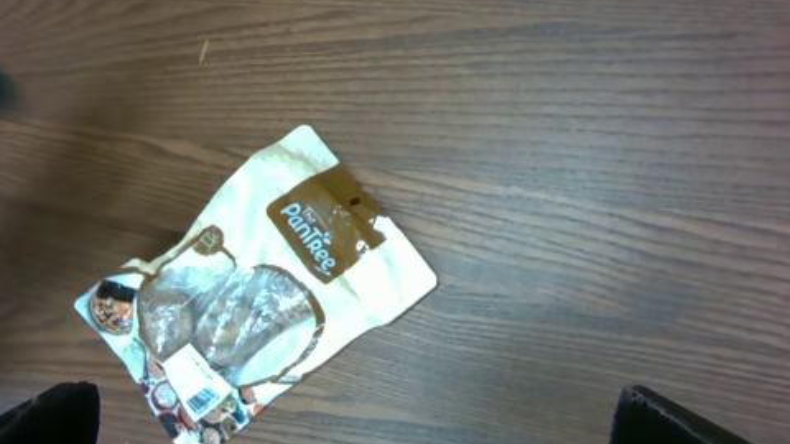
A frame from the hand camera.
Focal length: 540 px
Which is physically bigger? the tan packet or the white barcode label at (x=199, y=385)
I'd go with the tan packet.
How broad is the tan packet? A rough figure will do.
Maybe 14 cm.
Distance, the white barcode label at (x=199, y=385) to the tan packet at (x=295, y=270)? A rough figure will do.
It comes to 11 cm.
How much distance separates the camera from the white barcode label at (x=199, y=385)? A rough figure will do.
Close to 39 cm.
